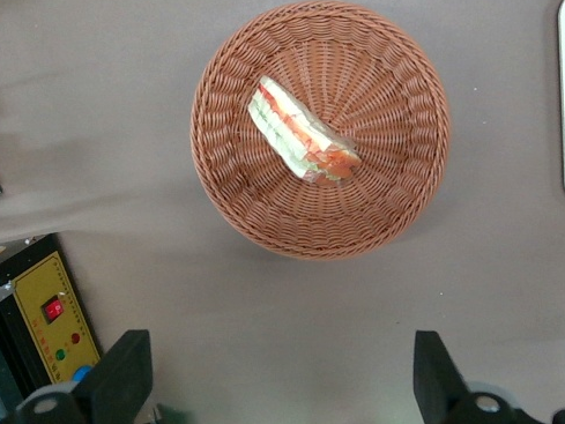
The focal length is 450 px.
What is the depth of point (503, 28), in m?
0.520
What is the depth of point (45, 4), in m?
0.523
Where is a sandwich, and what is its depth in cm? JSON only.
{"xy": [302, 131], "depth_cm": 44.9}
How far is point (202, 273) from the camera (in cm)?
61.1
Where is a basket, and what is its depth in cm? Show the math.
Pixel: (396, 188)
Edge pixels: (191, 130), (450, 130)
Apparent size = 450 - 191 = 259 px
Physical size ~ 29.0 cm
Depth = focal length * physical size / apparent size = 450 * 29.0 / 259 = 50.4 cm
